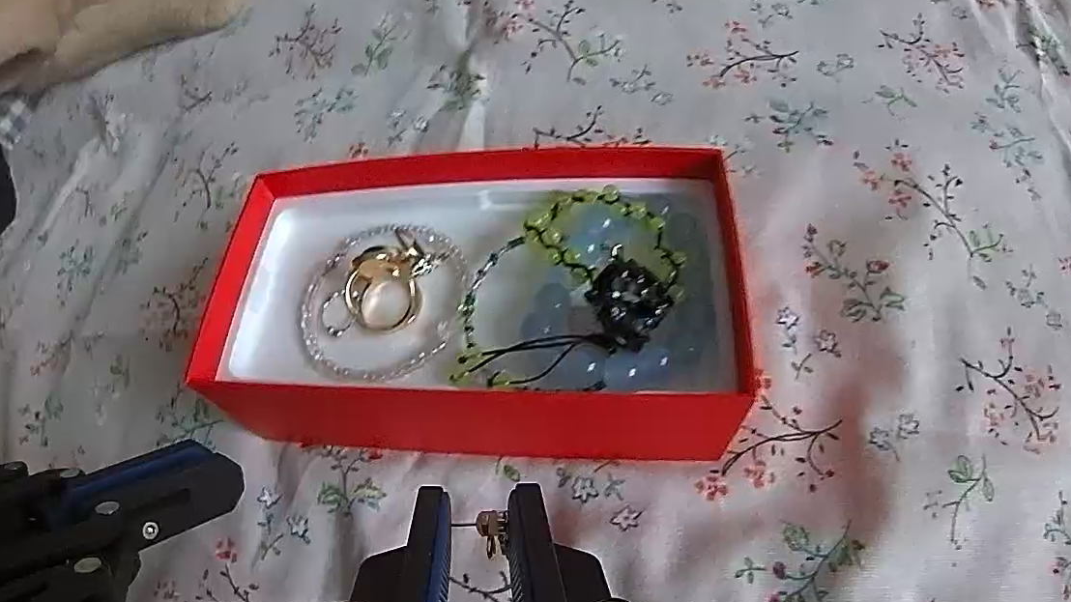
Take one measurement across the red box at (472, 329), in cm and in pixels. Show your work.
Real size ≈ 10.6 cm
Edge pixels: (470, 452), (476, 150)
Size in pixels = √((476 − 470)² + (452 − 150)²) = 302 px
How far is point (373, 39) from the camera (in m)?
0.329
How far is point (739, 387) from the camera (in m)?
0.158
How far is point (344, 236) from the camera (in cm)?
22.5
